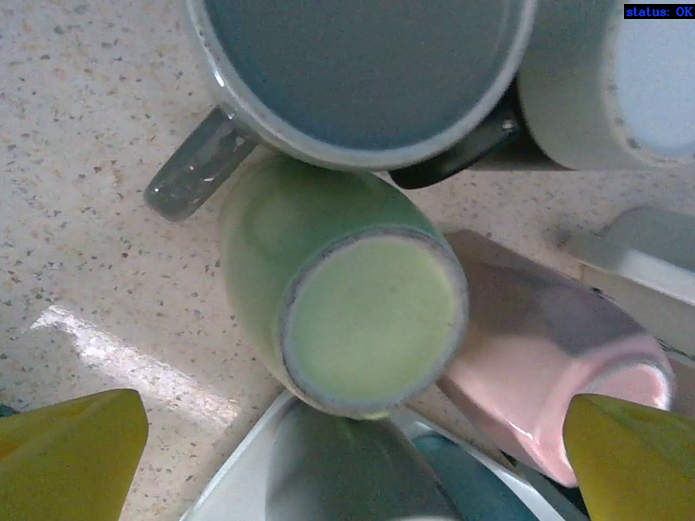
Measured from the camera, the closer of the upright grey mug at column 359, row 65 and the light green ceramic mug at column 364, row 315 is the upright grey mug.
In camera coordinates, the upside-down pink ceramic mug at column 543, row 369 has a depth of 14.1cm.
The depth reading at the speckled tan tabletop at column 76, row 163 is 17.3cm.
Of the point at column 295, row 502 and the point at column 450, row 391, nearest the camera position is the point at column 295, row 502.
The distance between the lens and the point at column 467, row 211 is 23.3cm.
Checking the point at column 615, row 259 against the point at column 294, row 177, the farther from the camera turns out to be the point at column 615, row 259.
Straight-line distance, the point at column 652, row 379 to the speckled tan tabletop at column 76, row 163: 23.3cm.
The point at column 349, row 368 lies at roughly 11.7cm from the camera.
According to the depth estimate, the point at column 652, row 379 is 14.3cm from the camera.
